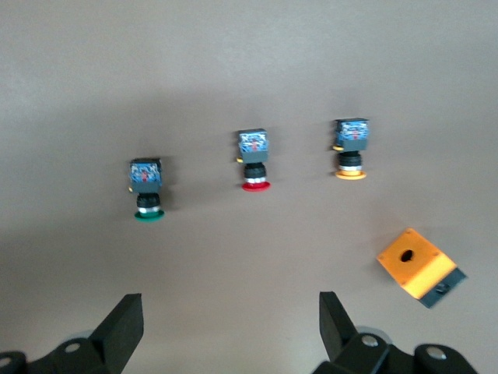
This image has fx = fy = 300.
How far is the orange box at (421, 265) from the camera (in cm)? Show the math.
Physical size ≈ 7.2 cm
Opposite edges: (400, 285), (440, 249)
Size in pixels = sqrt((440 - 400)^2 + (285 - 249)^2) = 54 px
Distance = focal length * physical size / size in pixels = 300 * 7.2 / 54 = 40.0 cm
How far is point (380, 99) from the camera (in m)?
0.393
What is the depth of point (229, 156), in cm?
39.9
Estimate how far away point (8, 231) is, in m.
0.404
